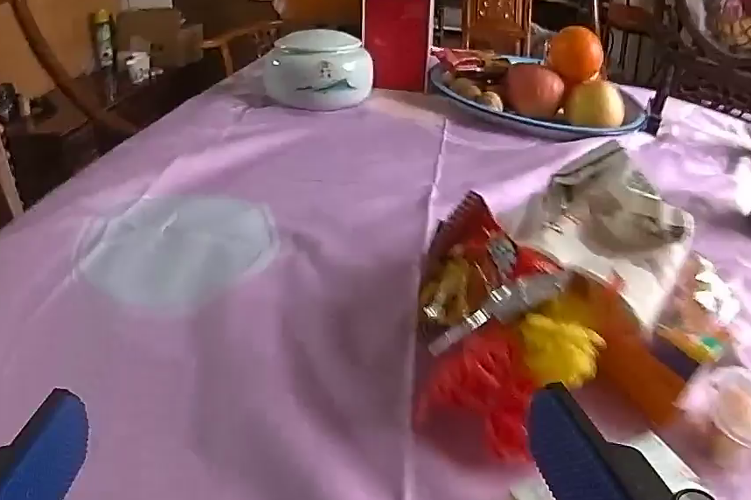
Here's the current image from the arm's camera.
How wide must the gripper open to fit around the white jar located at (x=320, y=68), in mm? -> 132 mm
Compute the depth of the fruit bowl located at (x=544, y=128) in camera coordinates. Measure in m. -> 0.567 m
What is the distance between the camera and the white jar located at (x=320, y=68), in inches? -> 23.7 in
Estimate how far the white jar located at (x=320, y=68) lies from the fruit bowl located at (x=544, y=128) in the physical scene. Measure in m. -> 0.267 m
